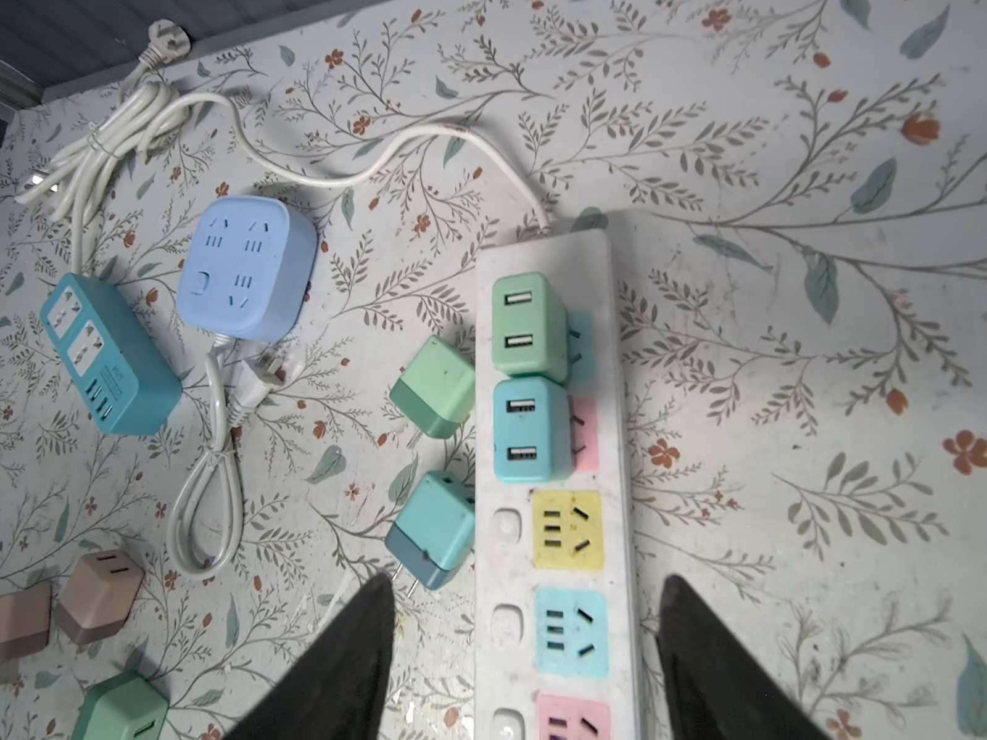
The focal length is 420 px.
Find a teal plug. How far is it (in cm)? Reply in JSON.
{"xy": [431, 394], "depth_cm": 23.8}
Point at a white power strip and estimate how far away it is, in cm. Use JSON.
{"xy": [530, 702], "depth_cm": 19.1}
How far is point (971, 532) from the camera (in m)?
0.178
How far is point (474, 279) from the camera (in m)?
0.274
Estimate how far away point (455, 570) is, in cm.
23.0
